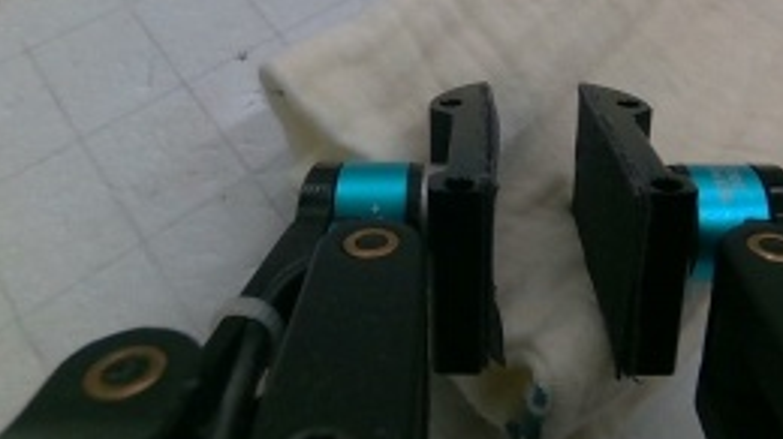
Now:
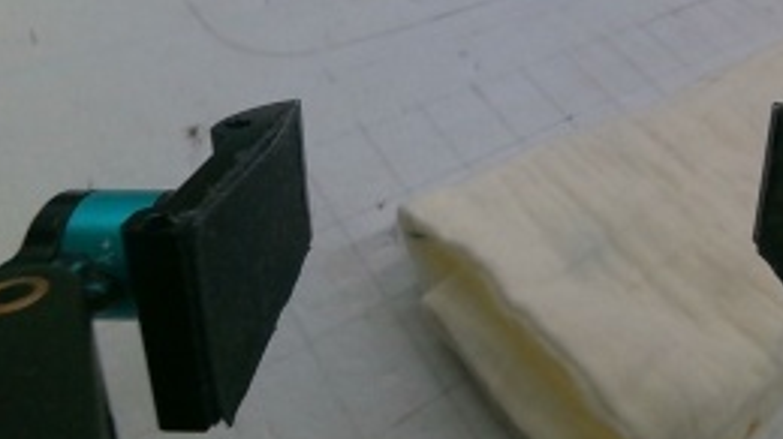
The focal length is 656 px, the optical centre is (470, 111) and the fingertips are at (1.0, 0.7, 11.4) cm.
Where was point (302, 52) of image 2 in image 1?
out of view
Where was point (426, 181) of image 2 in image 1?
[303, 20]
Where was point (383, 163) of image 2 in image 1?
[247, 4]
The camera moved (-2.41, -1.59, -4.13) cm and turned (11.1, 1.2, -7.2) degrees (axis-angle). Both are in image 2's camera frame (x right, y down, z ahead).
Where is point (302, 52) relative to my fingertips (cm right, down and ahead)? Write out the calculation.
In image 1: out of view, so can't triangulate
Depth ≈ 20.0 cm
Right of the camera = (x − centre x) × depth ÷ focal length = (302 − 470) × 20.0 ÷ 656 = -5.1 cm
Down from the camera = (y − centre y) × depth ÷ focal length = (52 − 111) × 20.0 ÷ 656 = -1.8 cm
Offset = (right, down, depth) − fingertips = (-5.1, -1.8, 20.0) − (1.0, 0.7, 11.4) = (-6.1, -2.5, 8.6) cm
If I closed now, would that point be between the fingertips? no
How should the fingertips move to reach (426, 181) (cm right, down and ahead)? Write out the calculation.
In image 1: (303, 20)
Lens distortion: small
With the camera's turn undone = (303, 20) rotated by (-11.1, -1.2, 7.2) degrees = (295, 126)
Parallax in x = 295 − 426 = -131 px
Pixels from centre = 295 − 470 = -175 px
Depth = (focal length × move right − pixels from centre × move ahead) ÷ parallax = (656 × (-2.41) − (-175) × (-4.13)) ÷ (-131) = (-1580.96 − 722.75) ÷ (-131) = -2303.71 ÷ (-131) = 17.6 cm
Right of the camera = (x − centre x) × depth ÷ focal length = (426 − 470) × 17.6 ÷ 656 = -1.2 cm
Down from the camera = (y − centre y) × depth ÷ focal length = (181 − 111) × 17.6 ÷ 656 = 1.9 cm
Offset = (right, down, depth) − fingertips = (-1.2, 1.9, 17.6) − (1.0, 0.7, 11.4) = (-2.2, 1.2, 6.2) cm
If I closed now, would that point be between the fingertips? no
